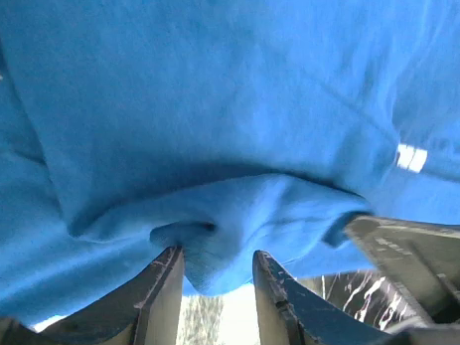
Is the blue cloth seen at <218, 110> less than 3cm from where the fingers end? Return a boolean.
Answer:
False
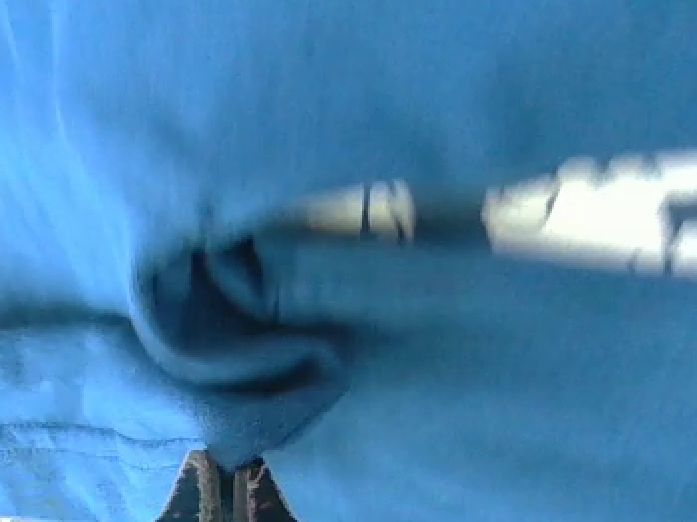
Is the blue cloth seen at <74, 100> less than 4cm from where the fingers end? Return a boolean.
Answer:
False
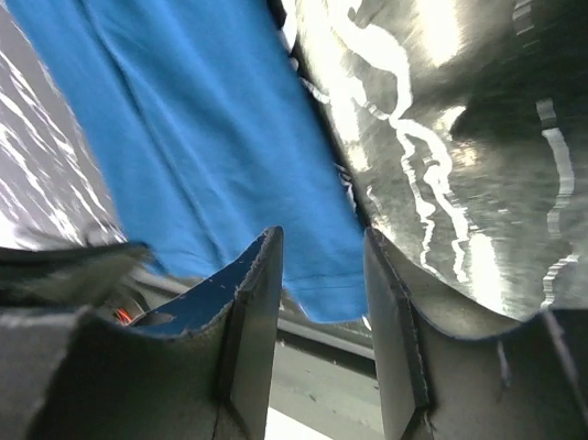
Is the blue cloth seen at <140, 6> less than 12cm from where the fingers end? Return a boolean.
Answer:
False
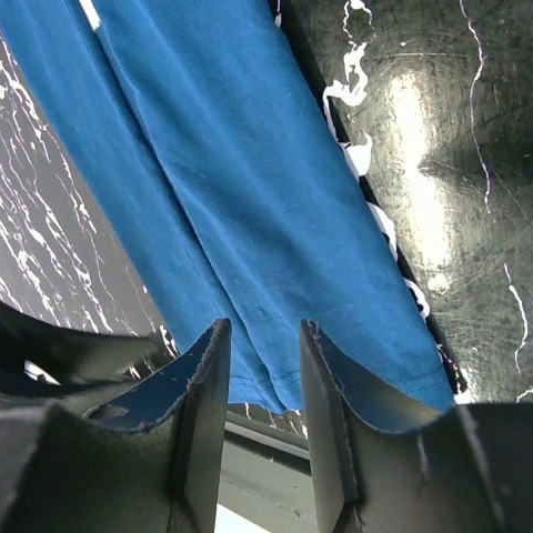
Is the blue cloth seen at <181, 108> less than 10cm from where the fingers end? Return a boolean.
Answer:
False
